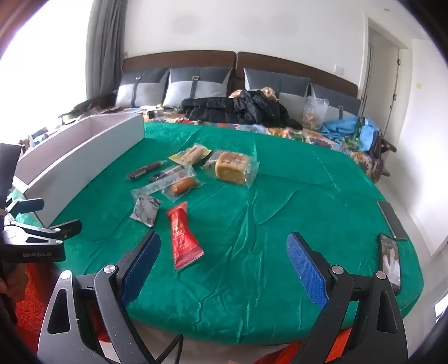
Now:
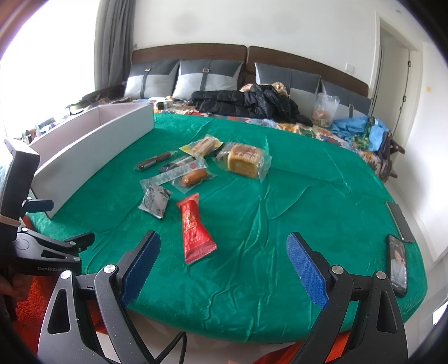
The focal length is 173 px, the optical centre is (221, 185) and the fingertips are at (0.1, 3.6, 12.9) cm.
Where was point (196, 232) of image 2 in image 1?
[184, 239]
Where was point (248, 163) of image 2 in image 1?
[235, 171]
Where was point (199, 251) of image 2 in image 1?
[187, 257]
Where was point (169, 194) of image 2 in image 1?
[159, 203]
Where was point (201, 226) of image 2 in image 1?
[189, 234]
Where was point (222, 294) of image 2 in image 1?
[212, 297]
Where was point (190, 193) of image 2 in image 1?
[179, 202]
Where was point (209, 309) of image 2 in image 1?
[199, 312]
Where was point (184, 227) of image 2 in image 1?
[173, 234]
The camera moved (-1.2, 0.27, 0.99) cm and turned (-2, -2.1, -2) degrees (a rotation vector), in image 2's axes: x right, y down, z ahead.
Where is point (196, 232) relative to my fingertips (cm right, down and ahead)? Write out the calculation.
In image 1: (184, 239)
Lens distortion: small
Corrected for the turn = (184, 239) rotated by (2, 2.1, 2) degrees = (189, 231)
Shift in x = 189 - 196 = -7 px, too small to triangulate
Estimated depth: about 22.3 cm
Right of the camera: about -3.4 cm
Down from the camera: about 6.3 cm
From the fingertips = (right, down, depth) - fingertips = (-3.4, 6.3, 22.3) - (0.1, 3.6, 12.9) = (-3.5, 2.7, 9.4) cm
Is that point where the fingertips would close? no
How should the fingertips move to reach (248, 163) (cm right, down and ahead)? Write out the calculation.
In image 1: (235, 171)
Lens distortion: small
Corrected for the turn = (235, 171) rotated by (2, 2.1, 2) degrees = (242, 165)
Shift in x = 242 - 248 = -6 px, too small to triangulate
Estimated depth: about 37.7 cm
Right of the camera: about 6.1 cm
Down from the camera: about -4.7 cm
From the fingertips = (right, down, depth) - fingertips = (6.1, -4.7, 37.7) - (0.1, 3.6, 12.9) = (6.0, -8.3, 24.8) cm
Is that point where the fingertips would close? no
